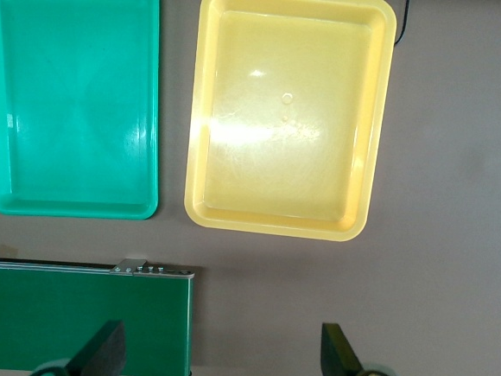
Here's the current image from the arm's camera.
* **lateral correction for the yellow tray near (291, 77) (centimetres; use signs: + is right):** +7.6
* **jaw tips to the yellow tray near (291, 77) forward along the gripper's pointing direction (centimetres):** 34.3
